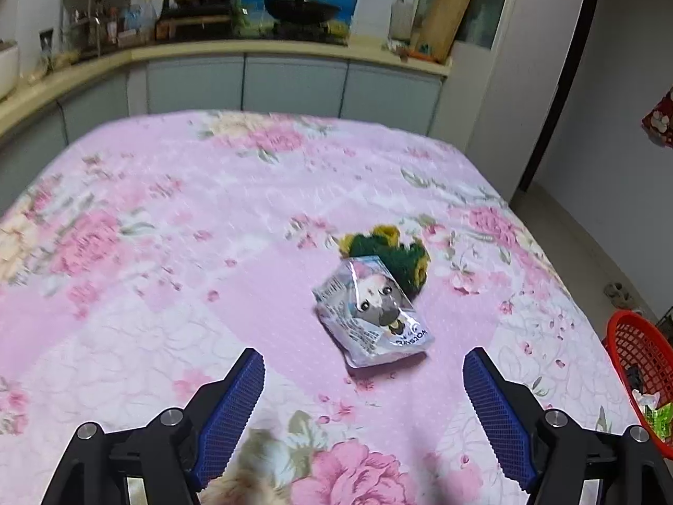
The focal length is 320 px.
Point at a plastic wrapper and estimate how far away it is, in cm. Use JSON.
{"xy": [362, 308], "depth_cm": 18.7}
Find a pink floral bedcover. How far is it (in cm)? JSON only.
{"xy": [177, 242], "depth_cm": 23.2}
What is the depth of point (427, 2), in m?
1.114
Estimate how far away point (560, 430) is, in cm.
6.4
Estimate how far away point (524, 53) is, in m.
0.776
